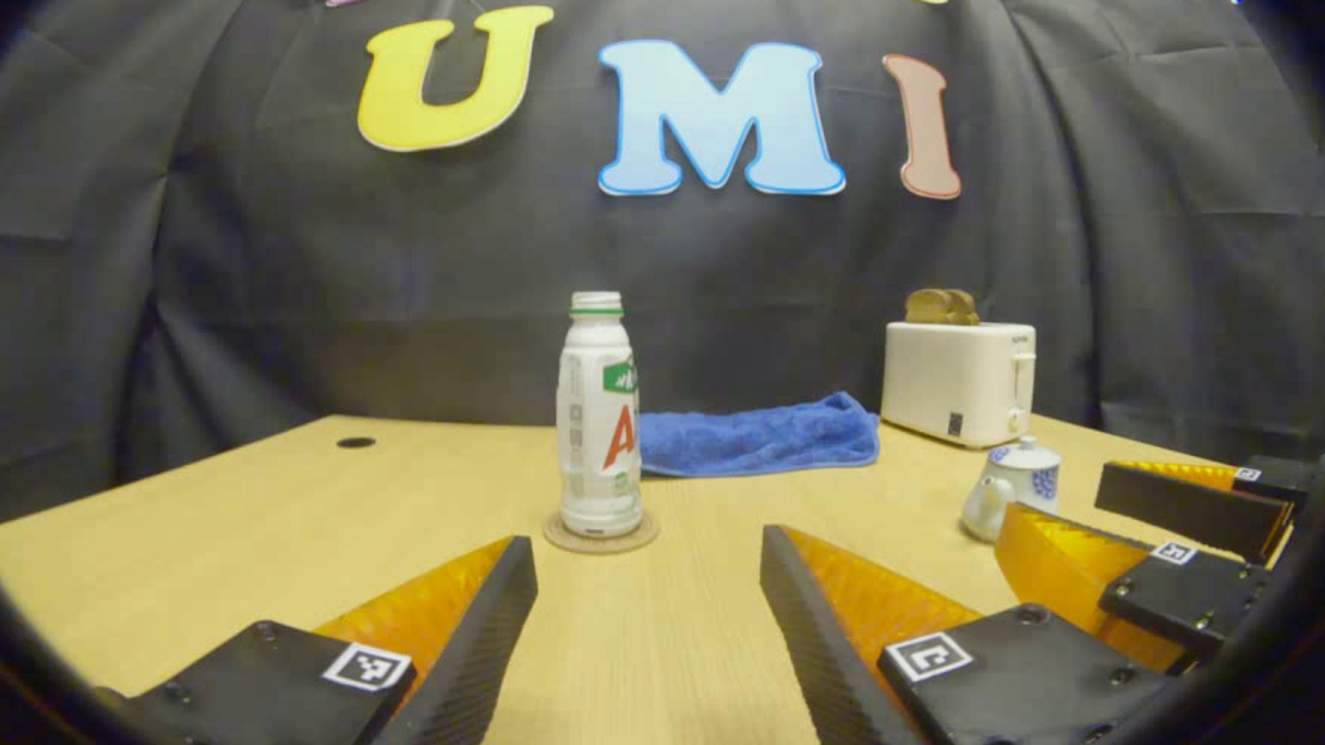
A gripper closing on the bottle located at [600, 455] needs an opening of about 2 inches.
In the depth comparison of the blue towel located at [809, 437] and the bottle located at [600, 455], the closer one is the bottle.
Of the small white teapot located at [1018, 475] and the white toaster located at [958, 386], the one in front from the camera's view is the small white teapot.
